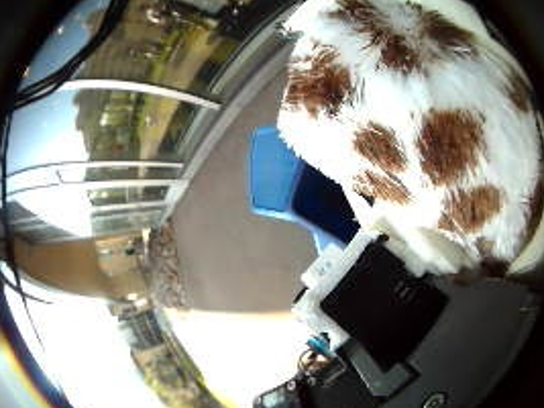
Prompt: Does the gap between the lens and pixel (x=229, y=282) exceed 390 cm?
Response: Nope

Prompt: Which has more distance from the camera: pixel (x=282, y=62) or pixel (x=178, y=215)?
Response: Pixel (x=178, y=215)

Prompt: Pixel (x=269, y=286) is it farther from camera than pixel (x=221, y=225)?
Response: Nope

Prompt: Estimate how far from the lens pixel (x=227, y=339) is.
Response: 228 cm

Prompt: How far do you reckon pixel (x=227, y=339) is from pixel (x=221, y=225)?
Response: 234 cm

